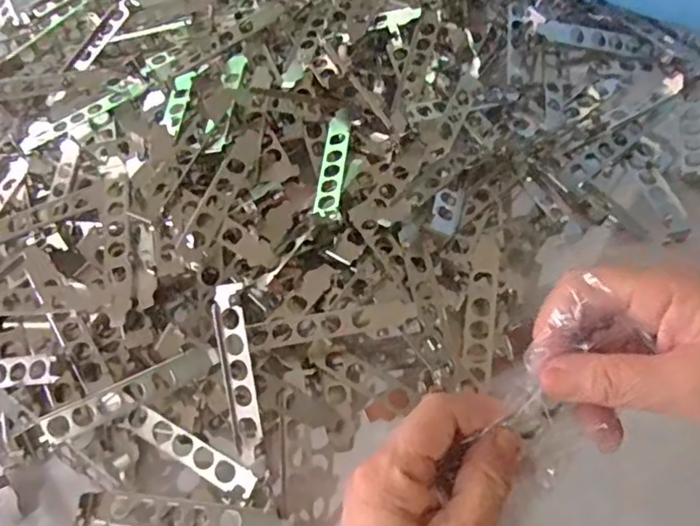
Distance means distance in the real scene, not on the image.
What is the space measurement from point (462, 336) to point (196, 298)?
17.6 centimetres

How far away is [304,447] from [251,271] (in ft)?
0.39

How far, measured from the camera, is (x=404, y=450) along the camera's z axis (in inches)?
10.39

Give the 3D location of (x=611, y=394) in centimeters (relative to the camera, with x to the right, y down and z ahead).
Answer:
(11.9, 6.0, 26.6)

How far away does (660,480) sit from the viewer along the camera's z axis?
33.8 cm

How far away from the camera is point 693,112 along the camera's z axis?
0.47m

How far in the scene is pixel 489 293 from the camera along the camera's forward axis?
0.39m

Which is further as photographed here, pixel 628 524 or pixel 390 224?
pixel 390 224

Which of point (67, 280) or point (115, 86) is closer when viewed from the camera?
point (67, 280)

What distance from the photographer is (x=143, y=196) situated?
1.294 ft

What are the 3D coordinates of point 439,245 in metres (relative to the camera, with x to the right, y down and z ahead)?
(0.062, -0.012, 0.399)

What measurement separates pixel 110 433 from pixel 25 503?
0.199 ft

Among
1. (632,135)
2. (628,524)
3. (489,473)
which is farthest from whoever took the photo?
(632,135)

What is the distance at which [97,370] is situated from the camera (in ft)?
1.21

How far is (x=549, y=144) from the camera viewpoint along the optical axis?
1.481 feet

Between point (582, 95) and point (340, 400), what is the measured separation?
1.022ft

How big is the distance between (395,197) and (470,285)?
0.271ft

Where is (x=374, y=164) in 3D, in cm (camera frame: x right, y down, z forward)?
(1.8, -7.4, 43.8)

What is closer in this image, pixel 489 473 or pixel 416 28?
pixel 489 473

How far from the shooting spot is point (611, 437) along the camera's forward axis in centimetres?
29.6

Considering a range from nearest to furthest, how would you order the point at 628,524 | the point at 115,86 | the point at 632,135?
the point at 628,524
the point at 632,135
the point at 115,86

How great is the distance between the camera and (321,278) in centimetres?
39.4

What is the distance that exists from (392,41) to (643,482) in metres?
0.37
